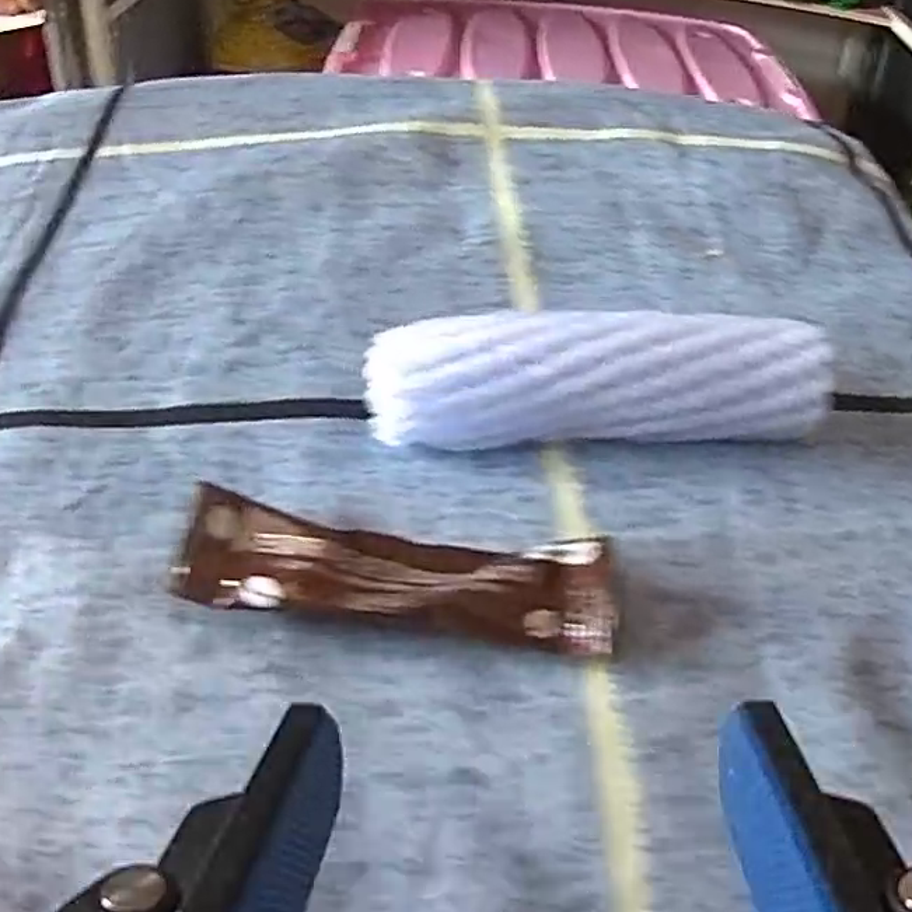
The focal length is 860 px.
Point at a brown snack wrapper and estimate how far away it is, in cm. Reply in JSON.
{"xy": [245, 556], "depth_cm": 17.6}
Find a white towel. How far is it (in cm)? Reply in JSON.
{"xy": [456, 380], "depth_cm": 19.5}
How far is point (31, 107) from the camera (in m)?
0.325
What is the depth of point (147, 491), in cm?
19.7
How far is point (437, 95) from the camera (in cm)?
33.8
